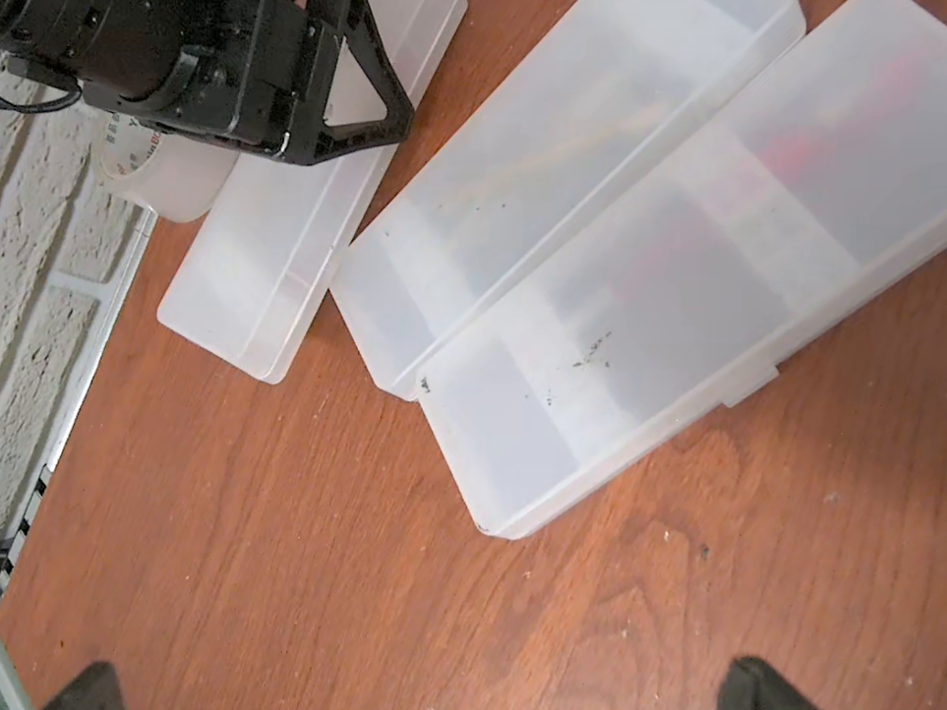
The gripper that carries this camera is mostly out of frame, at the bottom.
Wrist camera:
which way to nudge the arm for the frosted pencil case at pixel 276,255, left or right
Left

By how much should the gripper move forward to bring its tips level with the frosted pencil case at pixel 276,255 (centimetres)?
~23.5 cm

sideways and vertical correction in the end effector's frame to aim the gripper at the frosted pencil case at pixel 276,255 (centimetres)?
7.4 cm left, 2.6 cm down

